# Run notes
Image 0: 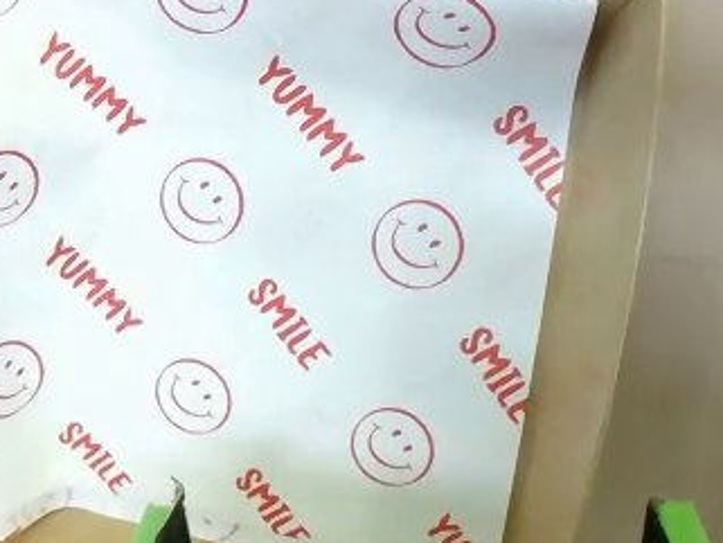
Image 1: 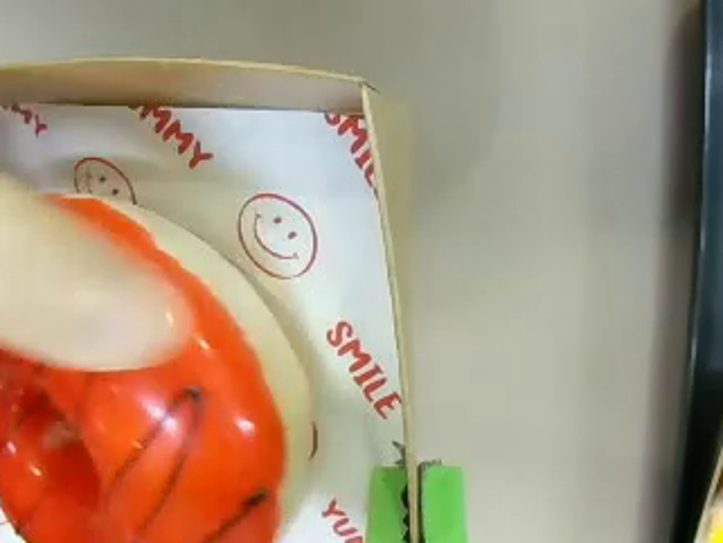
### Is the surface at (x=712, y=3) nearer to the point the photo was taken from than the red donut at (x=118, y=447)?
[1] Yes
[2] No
[2] No

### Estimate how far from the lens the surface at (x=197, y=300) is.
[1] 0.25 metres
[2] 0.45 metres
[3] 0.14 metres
[3] 0.14 metres

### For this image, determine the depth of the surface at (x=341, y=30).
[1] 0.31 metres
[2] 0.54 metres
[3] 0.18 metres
[1] 0.31 metres

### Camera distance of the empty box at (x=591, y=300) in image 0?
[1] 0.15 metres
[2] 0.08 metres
[1] 0.15 metres

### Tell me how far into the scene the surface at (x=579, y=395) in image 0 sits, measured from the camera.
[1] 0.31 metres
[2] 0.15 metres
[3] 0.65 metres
[2] 0.15 metres

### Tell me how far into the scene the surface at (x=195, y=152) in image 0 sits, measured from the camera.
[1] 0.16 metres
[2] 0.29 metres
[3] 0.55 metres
[1] 0.16 metres

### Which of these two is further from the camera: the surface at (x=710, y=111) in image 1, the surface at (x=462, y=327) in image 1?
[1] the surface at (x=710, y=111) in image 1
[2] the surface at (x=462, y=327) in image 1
[2] the surface at (x=462, y=327) in image 1

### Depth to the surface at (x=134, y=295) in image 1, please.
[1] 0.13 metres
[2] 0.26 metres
[1] 0.13 metres

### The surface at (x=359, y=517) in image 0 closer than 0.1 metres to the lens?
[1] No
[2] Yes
[1] No

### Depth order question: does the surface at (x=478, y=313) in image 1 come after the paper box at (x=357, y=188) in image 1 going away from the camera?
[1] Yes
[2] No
[1] Yes

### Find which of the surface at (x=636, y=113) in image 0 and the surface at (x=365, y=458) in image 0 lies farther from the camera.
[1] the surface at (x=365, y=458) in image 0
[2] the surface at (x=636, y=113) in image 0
[1] the surface at (x=365, y=458) in image 0

